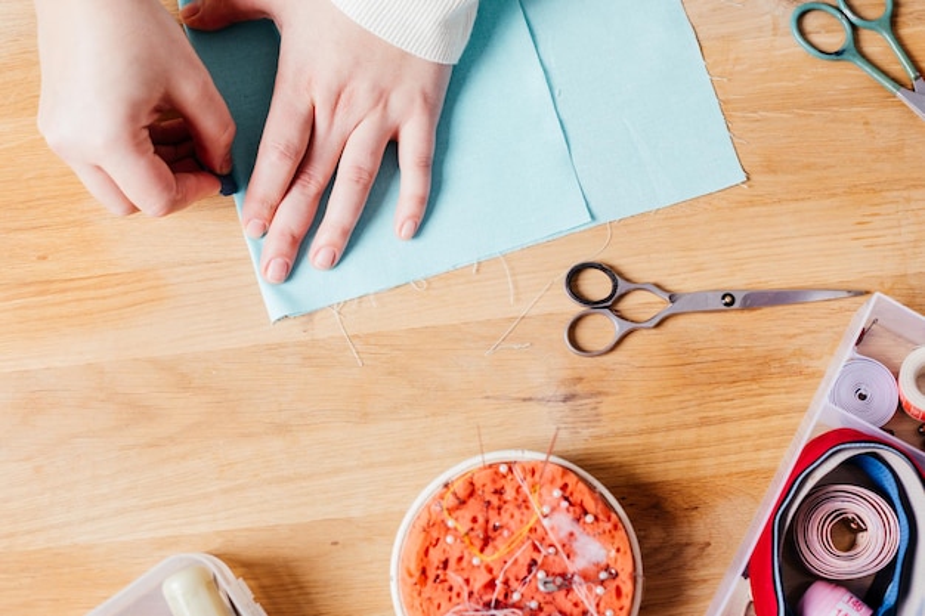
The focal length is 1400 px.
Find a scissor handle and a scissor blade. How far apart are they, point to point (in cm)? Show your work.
Scissor handle: at (608, 306), depth ≈ 73.1 cm
Scissor blade: at (791, 297), depth ≈ 73.0 cm
Difference in the image plane ≈ 9.5 cm
Depth difference = 73.1 − 73.0 = 0.1 cm
Total distance = √(difference in the image plane² + depth difference²) = √(9.5² + 0.1²) = 9.5 cm
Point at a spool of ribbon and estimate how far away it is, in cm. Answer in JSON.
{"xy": [845, 532], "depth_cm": 72.0}
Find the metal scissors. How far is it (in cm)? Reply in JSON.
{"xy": [673, 303], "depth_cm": 72.8}
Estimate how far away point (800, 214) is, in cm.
74.3
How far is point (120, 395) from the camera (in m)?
0.721
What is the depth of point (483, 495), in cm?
68.1
